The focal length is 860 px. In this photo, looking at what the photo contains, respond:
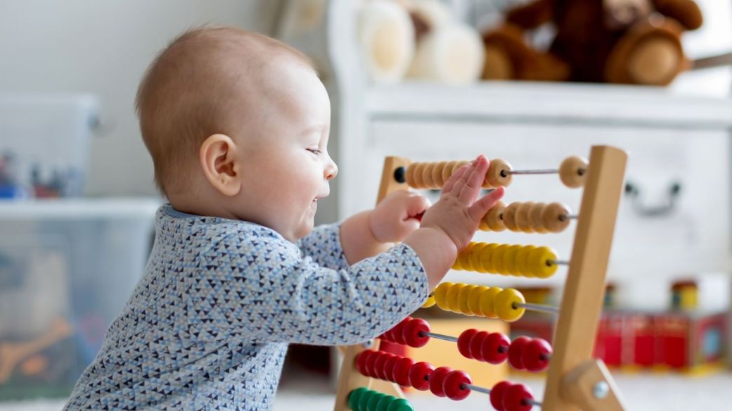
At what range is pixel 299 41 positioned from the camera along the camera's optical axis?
5.58 ft

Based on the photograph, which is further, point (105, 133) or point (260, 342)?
point (105, 133)

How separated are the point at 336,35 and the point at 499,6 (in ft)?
2.65

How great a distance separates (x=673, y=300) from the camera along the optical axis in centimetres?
182

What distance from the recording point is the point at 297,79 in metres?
0.75

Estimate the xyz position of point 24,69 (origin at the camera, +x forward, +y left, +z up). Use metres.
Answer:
(1.84, 0.72, 0.29)

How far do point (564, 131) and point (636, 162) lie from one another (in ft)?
0.54

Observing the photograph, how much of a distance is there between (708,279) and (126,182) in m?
1.46

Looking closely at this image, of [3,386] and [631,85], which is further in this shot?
[631,85]

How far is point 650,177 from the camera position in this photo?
5.43 ft

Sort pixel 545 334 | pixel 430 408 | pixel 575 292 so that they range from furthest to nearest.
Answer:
pixel 545 334, pixel 430 408, pixel 575 292

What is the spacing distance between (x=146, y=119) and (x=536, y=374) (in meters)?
1.12

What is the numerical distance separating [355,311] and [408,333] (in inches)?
7.5

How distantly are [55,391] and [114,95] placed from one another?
2.29 ft

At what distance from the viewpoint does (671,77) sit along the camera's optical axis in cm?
179

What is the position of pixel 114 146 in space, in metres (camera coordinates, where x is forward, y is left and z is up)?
(1.87, 0.54, 0.13)

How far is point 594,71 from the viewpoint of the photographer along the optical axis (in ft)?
6.23

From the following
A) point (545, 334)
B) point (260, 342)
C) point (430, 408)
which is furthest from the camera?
point (545, 334)

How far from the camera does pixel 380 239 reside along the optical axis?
858mm

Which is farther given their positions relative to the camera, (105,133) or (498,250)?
(105,133)

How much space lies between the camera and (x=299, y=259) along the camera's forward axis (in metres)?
0.72

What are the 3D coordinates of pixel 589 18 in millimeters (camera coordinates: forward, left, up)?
(1884, -491, 410)

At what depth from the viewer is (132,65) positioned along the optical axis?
189 centimetres
